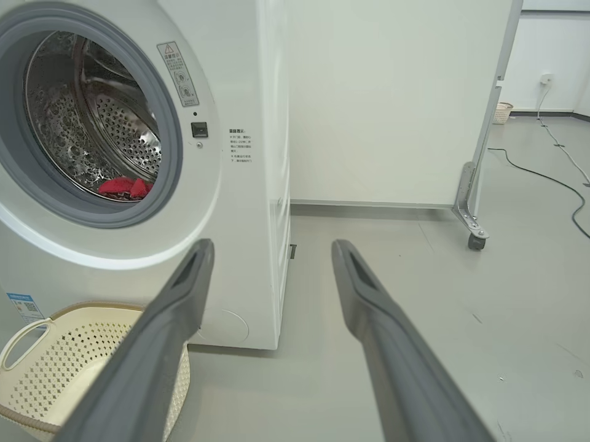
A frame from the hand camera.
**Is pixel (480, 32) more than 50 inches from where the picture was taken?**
no

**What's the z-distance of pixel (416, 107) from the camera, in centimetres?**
92.4 centimetres

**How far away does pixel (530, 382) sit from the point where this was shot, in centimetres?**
55.1 centimetres

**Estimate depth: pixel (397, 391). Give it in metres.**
0.060 metres

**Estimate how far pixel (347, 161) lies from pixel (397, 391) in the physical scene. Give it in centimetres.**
98.2 centimetres

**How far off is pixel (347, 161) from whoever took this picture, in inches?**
39.6 inches

